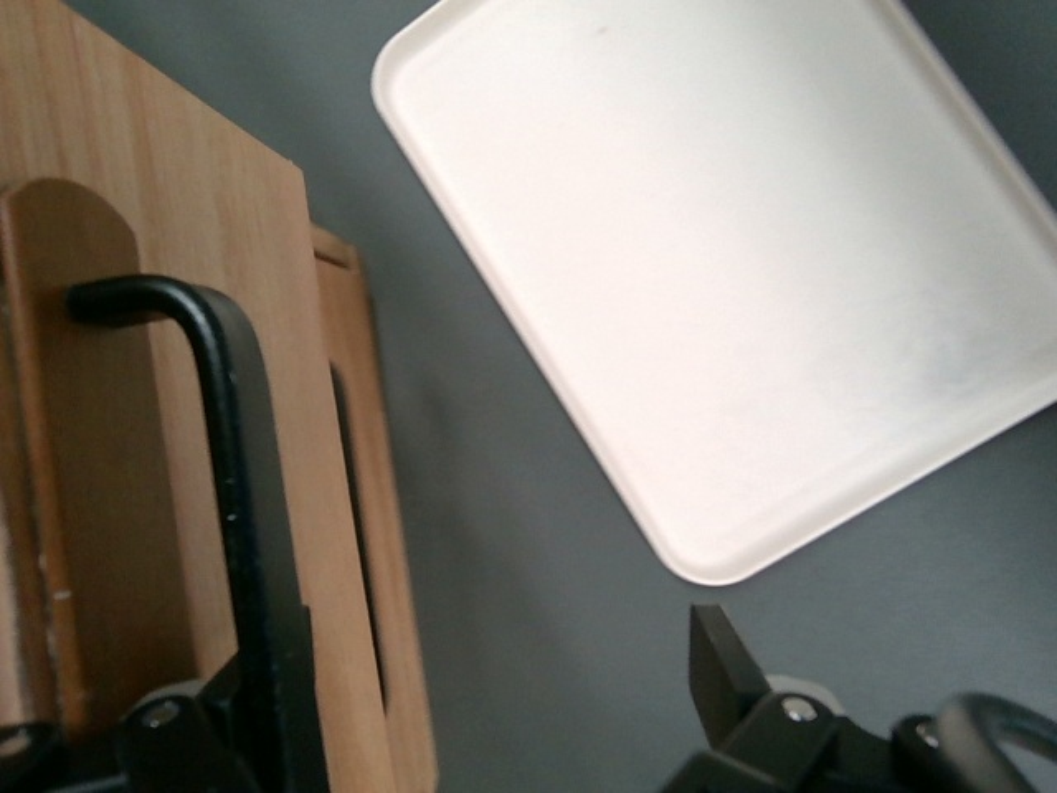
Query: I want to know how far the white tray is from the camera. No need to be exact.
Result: Somewhere near 36 cm.
